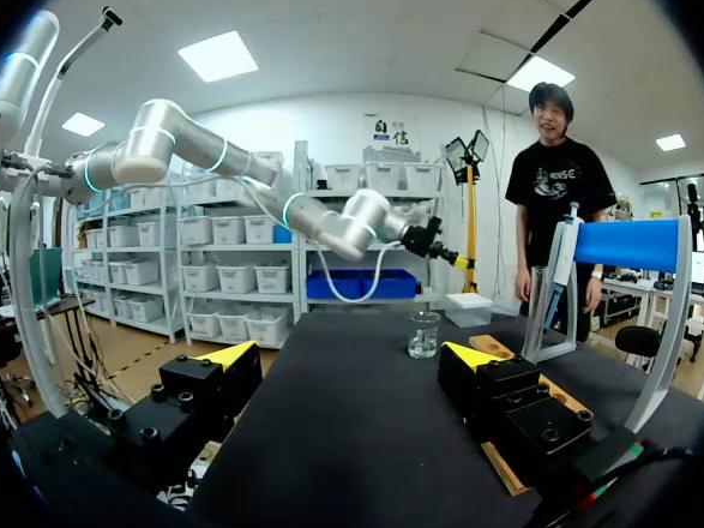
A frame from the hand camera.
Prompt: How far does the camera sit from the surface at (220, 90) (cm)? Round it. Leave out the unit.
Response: 200

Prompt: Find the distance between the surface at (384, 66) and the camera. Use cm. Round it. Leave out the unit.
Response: 185

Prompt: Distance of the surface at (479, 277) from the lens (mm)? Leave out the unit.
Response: 2452

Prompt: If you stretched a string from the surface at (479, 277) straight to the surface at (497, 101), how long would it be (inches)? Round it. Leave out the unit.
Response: 82

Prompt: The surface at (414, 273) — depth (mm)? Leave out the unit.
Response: 2494

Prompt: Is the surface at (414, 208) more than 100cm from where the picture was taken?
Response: yes

